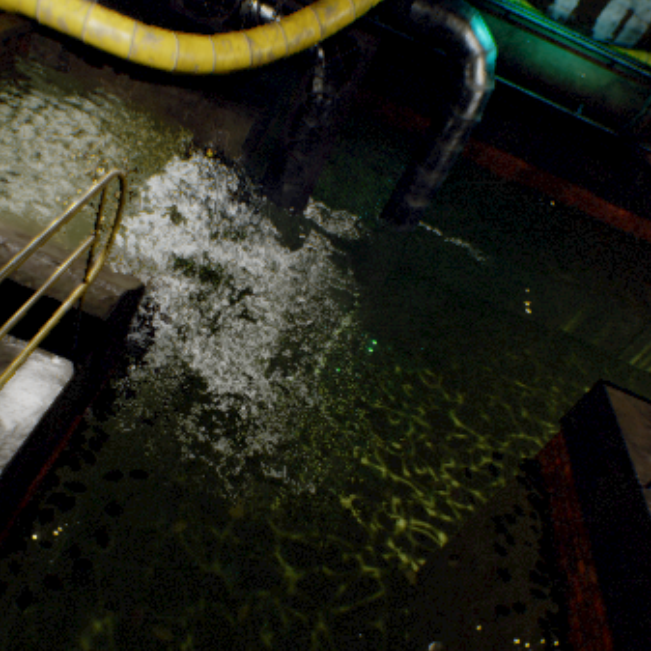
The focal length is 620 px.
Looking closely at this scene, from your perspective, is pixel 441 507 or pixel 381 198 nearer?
pixel 441 507

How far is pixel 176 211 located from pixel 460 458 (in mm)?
9138

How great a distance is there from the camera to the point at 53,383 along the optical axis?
3.78 m

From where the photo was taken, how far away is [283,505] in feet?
33.7

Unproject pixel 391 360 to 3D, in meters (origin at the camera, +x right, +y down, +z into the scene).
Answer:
(1.50, 0.91, 15.37)

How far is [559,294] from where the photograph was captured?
17.3 meters

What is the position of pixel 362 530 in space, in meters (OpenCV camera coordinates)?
(0.56, 3.45, 10.24)

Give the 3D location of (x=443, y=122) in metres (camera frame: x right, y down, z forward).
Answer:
(1.71, -3.06, 10.05)

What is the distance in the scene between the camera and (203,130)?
7592mm

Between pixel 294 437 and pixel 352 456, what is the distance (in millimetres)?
1261

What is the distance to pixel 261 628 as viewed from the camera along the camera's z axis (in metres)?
8.40

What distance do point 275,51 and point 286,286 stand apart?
26.5ft

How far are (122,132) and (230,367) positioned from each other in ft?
19.2

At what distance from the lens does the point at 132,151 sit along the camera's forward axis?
6882 mm

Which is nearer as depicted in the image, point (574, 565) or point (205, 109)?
point (574, 565)

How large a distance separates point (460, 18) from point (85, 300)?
7.41 metres

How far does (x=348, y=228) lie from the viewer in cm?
1697

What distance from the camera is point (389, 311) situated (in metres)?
16.5

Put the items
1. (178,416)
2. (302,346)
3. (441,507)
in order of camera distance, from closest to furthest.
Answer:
(178,416)
(441,507)
(302,346)

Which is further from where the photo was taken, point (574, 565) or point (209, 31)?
point (209, 31)

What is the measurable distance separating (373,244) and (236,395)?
3.76 m

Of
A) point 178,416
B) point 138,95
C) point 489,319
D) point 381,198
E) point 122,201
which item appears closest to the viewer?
point 122,201

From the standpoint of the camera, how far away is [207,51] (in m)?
7.31
